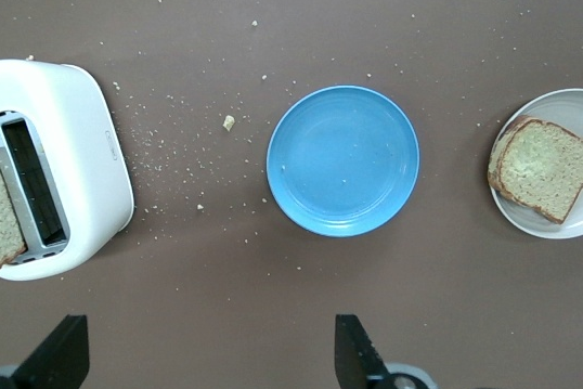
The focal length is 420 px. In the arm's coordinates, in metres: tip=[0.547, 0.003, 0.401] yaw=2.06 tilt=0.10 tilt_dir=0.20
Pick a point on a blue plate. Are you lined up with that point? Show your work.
Blue plate: pixel (342, 152)
Going straight down, the gripper lands at: (241, 156)
Gap right in the image ≈ 0.136 m
Gap up in the image ≈ 0.004 m
Image right, in the arm's axes = (cos(yaw), sin(yaw)) = (cos(2.06), sin(2.06)) = (-0.470, 0.883)
Image up, in the arm's axes = (-sin(yaw), cos(yaw)) = (-0.883, -0.470)
Move = gap right · image right + gap up · image up = 0.136 · (-0.470, 0.883) + 0.004 · (-0.883, -0.470) = (-0.067, 0.118) m
New position = tip + move = (0.547, 0.003) + (-0.067, 0.118) = (0.480, 0.121) m
Distance to move = √((-0.067)² + 0.118²) = 0.136 m
Lined up (within 0.02 m)? 0.136 ≥ 0.02, so no
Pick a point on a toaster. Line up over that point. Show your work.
Toaster: pixel (42, 116)
Going straight down, the gripper lands at: (241, 156)
Gap right in the image ≈ -0.185 m
Gap up in the image ≈ 0.068 m
Image right, in the arm's axes = (cos(yaw), sin(yaw)) = (cos(2.06), sin(2.06)) = (-0.470, 0.883)
Image up, in the arm's axes = (-sin(yaw), cos(yaw)) = (-0.883, -0.470)
Move = gap right · image right + gap up · image up = -0.185 · (-0.470, 0.883) + 0.068 · (-0.883, -0.470) = (0.027, -0.195) m
New position = tip + move = (0.547, 0.003) + (0.027, -0.195) = (0.574, -0.192) m
Distance to move = √(0.027² + (-0.195)²) = 0.197 m
Already lined up (within 0.02 m)? 0.197 ≥ 0.02, so no
